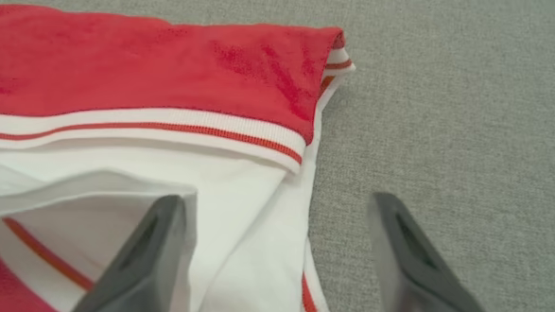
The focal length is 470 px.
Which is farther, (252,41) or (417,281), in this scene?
(252,41)

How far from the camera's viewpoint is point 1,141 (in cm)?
17.0

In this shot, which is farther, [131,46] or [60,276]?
[131,46]

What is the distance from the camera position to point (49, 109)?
18.1 centimetres

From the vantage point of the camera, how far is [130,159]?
17.0 centimetres

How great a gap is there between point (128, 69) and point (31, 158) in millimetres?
53

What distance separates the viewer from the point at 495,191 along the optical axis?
0.192 meters

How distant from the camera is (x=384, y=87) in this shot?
0.227 metres

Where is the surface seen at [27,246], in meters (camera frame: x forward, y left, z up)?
(0.148, 0.081, -0.029)

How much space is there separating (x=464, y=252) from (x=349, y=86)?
9.3 centimetres

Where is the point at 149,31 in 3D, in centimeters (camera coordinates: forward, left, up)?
(20.3, 5.5, 5.4)

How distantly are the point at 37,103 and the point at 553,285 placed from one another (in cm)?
20.6

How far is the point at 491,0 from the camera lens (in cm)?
29.7

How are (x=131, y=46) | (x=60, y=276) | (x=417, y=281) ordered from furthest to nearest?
(x=131, y=46)
(x=60, y=276)
(x=417, y=281)

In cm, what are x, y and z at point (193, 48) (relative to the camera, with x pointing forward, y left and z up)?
(19.7, 3.5, 4.5)

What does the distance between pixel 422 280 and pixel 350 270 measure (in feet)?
0.282

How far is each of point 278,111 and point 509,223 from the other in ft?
0.326

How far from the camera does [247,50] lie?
0.627 ft

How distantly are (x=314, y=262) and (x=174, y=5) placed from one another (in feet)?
0.567

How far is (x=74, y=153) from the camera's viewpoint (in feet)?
0.563

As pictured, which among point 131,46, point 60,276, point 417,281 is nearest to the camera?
point 417,281

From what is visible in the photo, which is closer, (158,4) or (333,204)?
(333,204)

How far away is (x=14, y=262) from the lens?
14.8 centimetres
